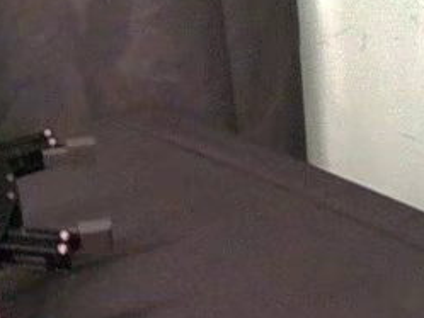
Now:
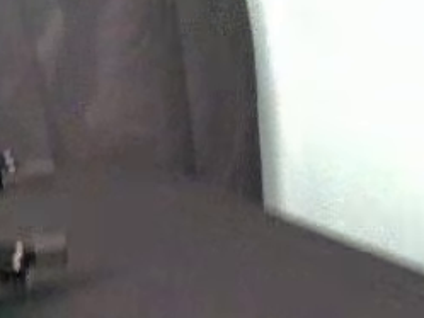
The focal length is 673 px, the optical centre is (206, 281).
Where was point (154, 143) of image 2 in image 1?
[193, 92]
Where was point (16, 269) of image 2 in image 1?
[61, 253]
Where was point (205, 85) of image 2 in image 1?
[245, 29]
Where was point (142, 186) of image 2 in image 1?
[182, 141]
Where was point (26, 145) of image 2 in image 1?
[63, 103]
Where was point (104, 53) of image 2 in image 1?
out of view
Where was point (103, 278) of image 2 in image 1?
[146, 246]
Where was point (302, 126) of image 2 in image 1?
[347, 68]
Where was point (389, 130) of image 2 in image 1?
out of view
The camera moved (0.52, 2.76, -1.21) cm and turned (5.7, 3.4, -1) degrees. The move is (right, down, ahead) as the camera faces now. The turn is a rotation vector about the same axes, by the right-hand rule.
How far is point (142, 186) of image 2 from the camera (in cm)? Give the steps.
Match in image 1: (182, 141)
Lens distortion: small
Corrected for the turn = (182, 141) rotated by (-5.7, -3.4, 1) degrees = (144, 209)
Shift in y = 209 - 186 = 23 px
Pixels from centre = 209 - 281 = -72 px
Depth = (focal length * move down - pixels from centre * move ahead) / shift = (673 * 2.76 - (-72) * (-1.21)) / 23 = (1857.48 - 87.12) / 23 = 1770.36 / 23 = 77.0 cm
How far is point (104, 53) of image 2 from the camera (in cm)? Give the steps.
Match in image 1: out of view, so can't triangulate
Estimated depth: about 86.9 cm
